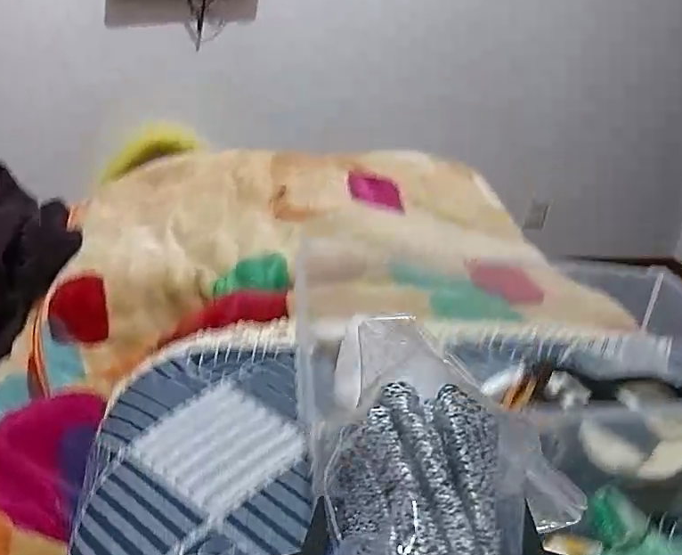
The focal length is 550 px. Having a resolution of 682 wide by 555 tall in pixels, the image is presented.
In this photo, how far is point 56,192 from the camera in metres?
1.417

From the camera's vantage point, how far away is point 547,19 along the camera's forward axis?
1567 millimetres

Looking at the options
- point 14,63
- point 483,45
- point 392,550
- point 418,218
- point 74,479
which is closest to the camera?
point 392,550

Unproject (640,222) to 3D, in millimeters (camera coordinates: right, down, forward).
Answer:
(1230, -272, 2044)

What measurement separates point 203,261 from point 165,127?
93.3 cm

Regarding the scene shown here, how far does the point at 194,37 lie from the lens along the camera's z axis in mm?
1358

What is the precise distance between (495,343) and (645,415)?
18.6 cm

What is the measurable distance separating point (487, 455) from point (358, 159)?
0.837 meters

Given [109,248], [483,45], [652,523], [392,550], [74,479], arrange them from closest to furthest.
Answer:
[392,550] < [652,523] < [74,479] < [109,248] < [483,45]

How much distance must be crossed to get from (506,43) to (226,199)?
48.83 inches

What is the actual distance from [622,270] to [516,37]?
1503mm

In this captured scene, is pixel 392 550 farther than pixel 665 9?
No

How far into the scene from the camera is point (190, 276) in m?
0.637

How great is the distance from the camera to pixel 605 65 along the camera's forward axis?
1688mm

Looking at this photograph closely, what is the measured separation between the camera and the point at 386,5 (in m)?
1.449

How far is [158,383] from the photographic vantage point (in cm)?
31.3

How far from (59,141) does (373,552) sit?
1.567m

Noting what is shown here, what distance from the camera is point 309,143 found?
5.185ft

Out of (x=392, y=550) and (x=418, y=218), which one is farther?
(x=418, y=218)

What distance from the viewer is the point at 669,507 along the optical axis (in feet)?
0.725

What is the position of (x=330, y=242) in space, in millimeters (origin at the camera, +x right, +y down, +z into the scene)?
(-13, -43, 670)

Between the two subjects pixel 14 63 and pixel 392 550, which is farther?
pixel 14 63

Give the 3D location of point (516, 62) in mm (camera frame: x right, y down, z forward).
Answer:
(534, -714, 1618)
